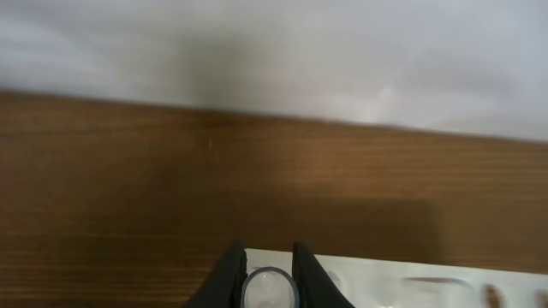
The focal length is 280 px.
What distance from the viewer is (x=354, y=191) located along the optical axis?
0.836 feet

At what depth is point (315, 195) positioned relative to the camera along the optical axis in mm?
249

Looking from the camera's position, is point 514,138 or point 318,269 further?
point 514,138

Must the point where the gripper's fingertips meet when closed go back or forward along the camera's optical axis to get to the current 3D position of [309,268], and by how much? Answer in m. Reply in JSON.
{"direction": "back", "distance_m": 0.020}

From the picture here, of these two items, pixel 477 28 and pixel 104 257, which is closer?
pixel 477 28

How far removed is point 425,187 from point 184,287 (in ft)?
0.764

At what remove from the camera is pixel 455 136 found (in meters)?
0.297

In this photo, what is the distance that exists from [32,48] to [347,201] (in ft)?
0.941

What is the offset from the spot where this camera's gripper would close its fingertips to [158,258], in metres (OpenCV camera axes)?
(-0.086, 0.045, 0.117)

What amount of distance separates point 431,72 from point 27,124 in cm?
35.1

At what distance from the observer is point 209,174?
9.67 inches

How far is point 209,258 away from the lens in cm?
21.8

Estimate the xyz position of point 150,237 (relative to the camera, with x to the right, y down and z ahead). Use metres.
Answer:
(-0.095, 0.066, 0.219)

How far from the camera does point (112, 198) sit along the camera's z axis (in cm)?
22.9

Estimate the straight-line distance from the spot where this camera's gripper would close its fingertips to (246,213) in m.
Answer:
0.140

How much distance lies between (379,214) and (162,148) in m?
0.205

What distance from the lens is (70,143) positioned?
0.802ft

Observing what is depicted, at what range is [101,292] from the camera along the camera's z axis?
7.89 inches

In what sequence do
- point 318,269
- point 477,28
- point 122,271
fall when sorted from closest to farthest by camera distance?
point 318,269, point 477,28, point 122,271

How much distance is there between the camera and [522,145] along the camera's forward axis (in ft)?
1.003

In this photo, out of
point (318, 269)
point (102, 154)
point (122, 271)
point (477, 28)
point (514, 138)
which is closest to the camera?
point (318, 269)

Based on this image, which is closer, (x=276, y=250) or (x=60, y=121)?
(x=276, y=250)

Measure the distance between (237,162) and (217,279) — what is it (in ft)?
0.611

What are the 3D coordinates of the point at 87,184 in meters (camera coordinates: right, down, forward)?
(-0.153, 0.025, 0.232)

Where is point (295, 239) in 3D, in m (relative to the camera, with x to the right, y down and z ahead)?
(0.022, 0.071, 0.231)

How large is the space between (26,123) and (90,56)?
93 mm

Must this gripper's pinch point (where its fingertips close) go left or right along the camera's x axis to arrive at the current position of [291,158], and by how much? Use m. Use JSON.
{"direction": "right", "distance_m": 0.021}
